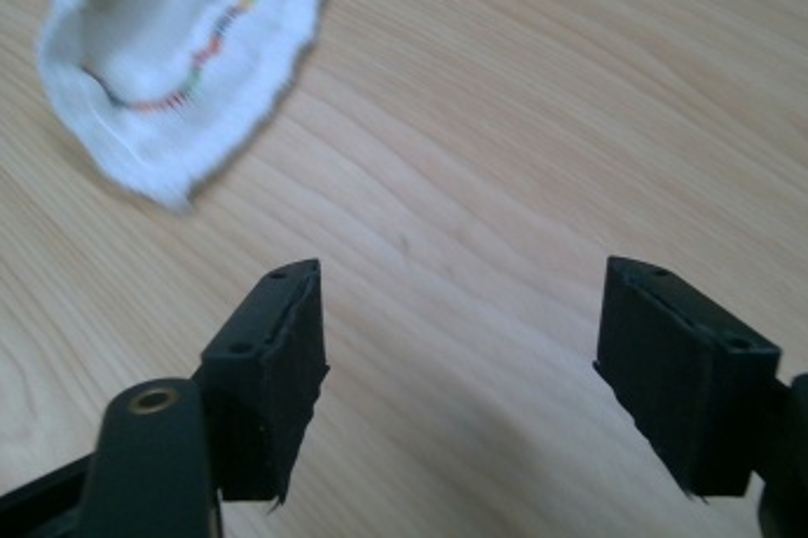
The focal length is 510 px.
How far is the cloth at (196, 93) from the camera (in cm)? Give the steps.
Real span: about 7.9 cm
Edge pixels: (45, 93), (282, 93)
Apparent span = 282 - 45 = 237 px
Distance from the camera = focal length * real span / apparent span = 510 * 7.9 / 237 = 17.0 cm
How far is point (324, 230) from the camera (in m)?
0.158
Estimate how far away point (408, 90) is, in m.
0.189
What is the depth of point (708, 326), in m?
0.070
